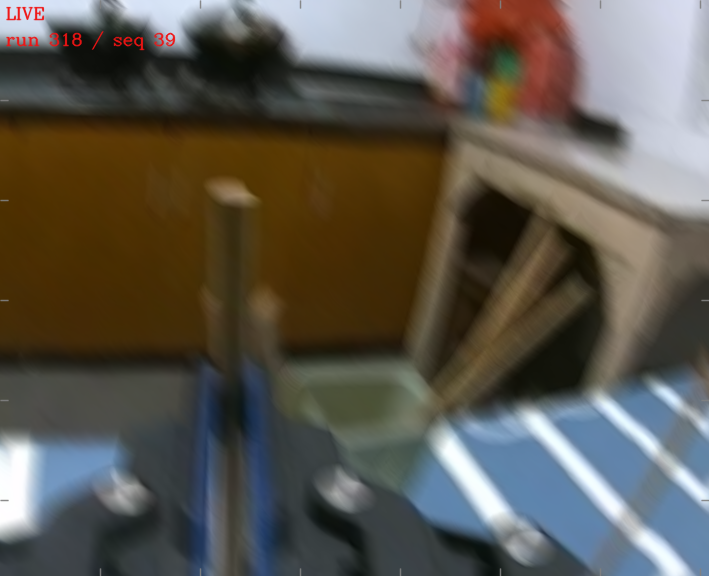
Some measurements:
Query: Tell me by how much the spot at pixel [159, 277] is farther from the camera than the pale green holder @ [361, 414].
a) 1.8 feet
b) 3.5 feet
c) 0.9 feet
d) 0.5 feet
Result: b)
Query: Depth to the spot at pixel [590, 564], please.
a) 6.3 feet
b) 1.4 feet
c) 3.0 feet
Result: b)
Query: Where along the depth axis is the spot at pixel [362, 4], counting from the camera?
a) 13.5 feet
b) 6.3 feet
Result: b)
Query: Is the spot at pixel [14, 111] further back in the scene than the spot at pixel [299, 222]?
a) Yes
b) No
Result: b)
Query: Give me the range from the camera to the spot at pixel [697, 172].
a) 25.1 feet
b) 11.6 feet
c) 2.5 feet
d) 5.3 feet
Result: d)
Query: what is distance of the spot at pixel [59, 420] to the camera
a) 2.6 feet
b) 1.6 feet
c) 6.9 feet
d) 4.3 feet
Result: d)
